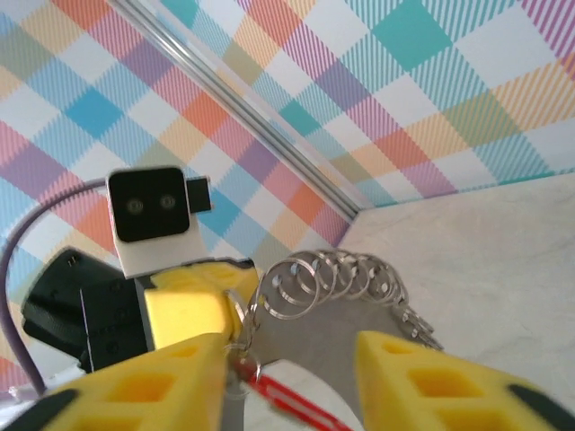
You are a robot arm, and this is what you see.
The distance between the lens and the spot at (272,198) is 925 millimetres.
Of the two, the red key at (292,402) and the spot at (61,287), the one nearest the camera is the red key at (292,402).
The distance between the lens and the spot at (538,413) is 55 millimetres.
